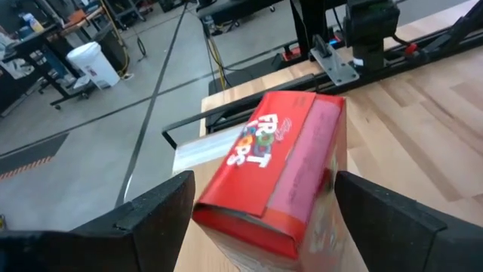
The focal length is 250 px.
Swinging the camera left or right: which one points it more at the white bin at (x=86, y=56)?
left
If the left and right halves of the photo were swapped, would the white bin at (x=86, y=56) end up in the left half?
no
